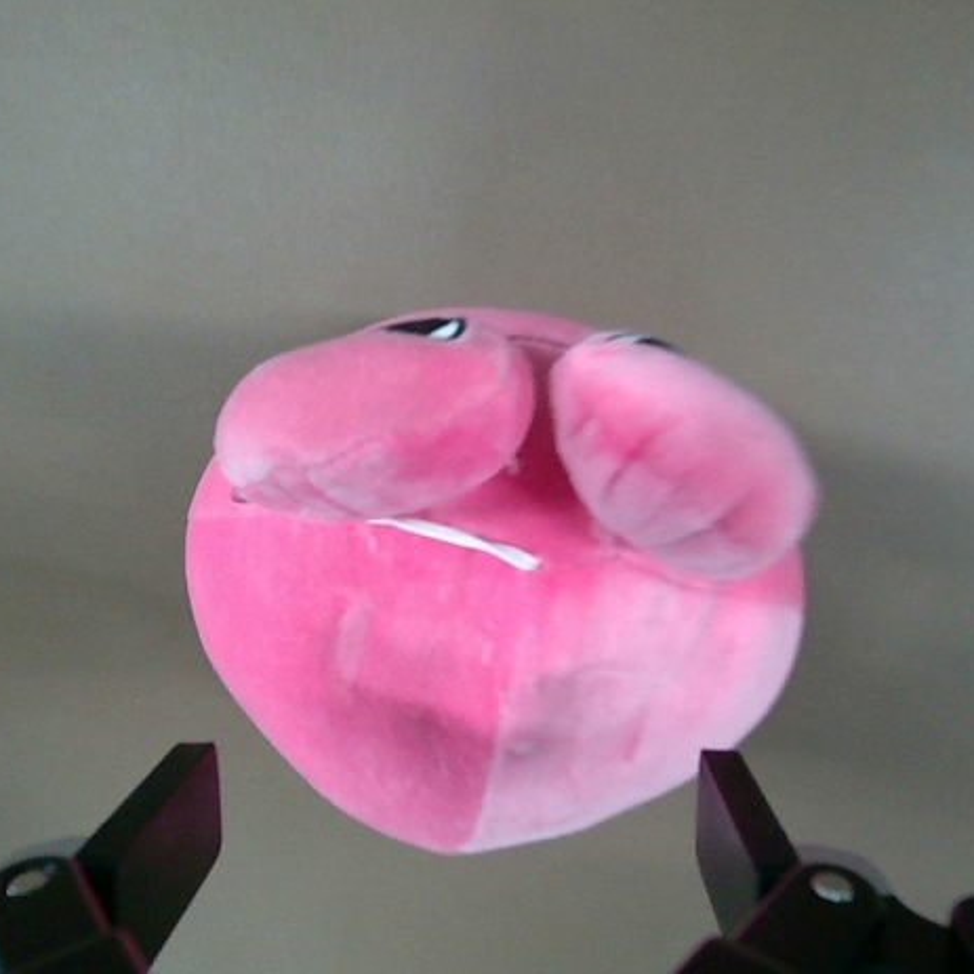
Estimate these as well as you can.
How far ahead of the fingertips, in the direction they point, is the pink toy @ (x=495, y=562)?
1.5cm

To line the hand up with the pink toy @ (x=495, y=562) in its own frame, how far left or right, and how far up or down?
right 0.6cm, up 3.9cm

